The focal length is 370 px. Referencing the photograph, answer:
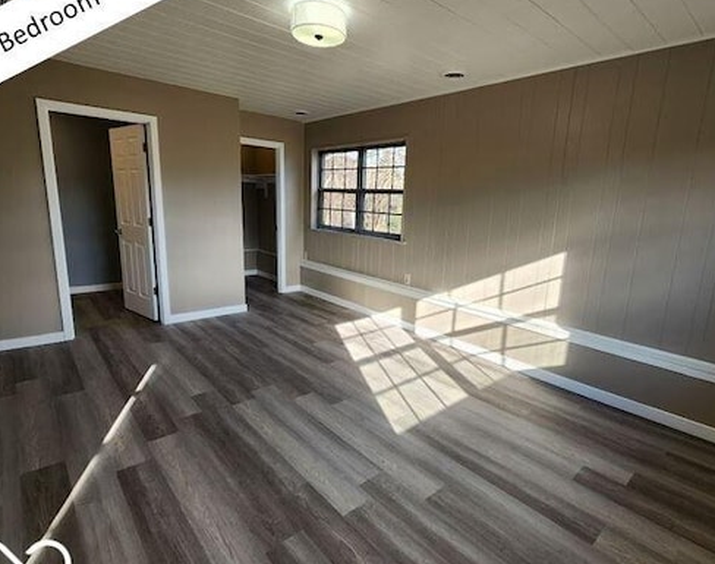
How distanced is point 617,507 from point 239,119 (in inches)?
180

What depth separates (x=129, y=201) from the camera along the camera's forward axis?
4041 millimetres

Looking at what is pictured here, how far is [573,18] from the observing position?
177 cm

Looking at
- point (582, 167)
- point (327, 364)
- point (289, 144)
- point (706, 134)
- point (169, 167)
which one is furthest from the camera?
point (289, 144)

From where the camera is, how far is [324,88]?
3.36 m

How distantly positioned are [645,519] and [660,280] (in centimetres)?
138

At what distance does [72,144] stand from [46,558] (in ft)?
16.3

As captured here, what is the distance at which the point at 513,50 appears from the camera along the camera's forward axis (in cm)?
223

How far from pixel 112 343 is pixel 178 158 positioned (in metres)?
1.83

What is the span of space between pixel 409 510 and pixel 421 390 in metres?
1.07

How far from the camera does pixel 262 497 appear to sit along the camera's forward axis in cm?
182

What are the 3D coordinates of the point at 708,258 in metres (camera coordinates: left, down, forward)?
(-2.10, -0.14, 2.00)

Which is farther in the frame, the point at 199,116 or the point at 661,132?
the point at 199,116

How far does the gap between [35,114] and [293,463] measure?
3379 millimetres

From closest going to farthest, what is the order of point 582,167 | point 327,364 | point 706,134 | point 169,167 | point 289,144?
point 706,134 < point 582,167 < point 327,364 < point 169,167 < point 289,144

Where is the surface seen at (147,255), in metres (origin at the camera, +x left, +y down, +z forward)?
(2.12, -0.30, 3.97)

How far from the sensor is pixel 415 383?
2.85 meters

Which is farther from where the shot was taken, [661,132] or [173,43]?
[173,43]

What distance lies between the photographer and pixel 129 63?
3.04 m

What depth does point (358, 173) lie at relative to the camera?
441 centimetres

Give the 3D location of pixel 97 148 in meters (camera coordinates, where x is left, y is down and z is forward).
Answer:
(3.38, -1.79, 5.04)

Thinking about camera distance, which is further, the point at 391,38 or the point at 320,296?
the point at 320,296

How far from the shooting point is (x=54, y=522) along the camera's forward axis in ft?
5.69
